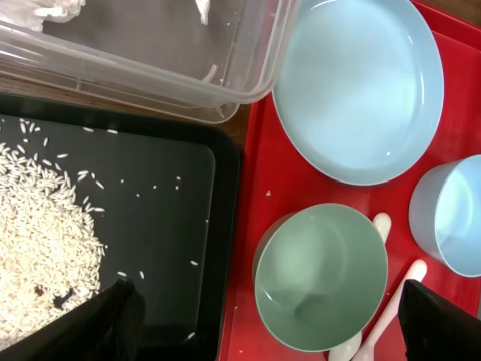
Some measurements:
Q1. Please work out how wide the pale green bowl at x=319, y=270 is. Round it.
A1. Looks like 5 inches.

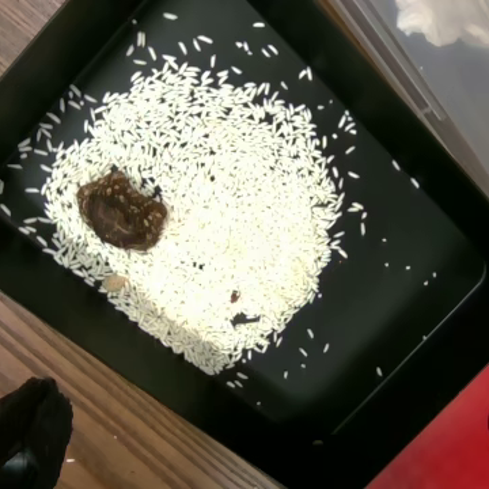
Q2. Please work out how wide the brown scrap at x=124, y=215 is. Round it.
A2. Looks like 1 inch.

